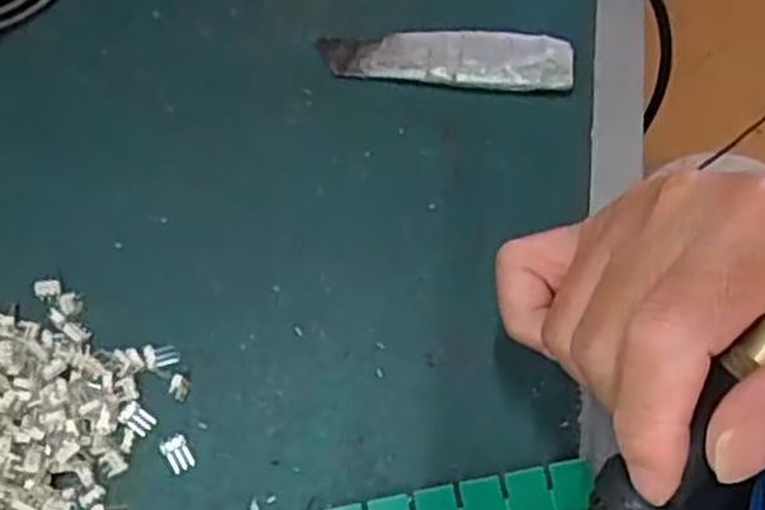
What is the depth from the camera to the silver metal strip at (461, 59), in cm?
34.2
